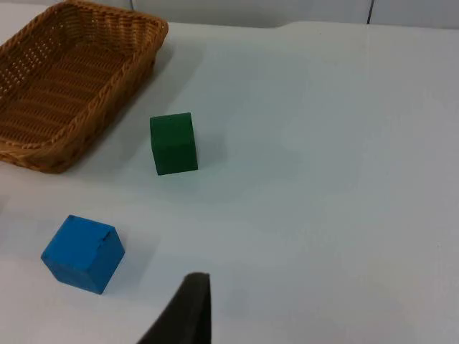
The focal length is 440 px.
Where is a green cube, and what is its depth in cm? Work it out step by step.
Position in the image: (173, 142)
Edge pixels: (169, 114), (177, 173)
Apparent span = √((177 - 169)² + (173 - 114)²) = 60 px
Actual span ≈ 6.8 cm
Distance = focal length · actual span / apparent span = 440 · 6.8 / 60 = 49.9 cm
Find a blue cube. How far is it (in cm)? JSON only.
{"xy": [82, 254], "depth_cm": 39.3}
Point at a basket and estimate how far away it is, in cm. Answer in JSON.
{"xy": [65, 79], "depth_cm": 62.1}
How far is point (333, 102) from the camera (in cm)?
58.6
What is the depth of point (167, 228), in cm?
46.6
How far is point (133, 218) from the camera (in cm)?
47.7
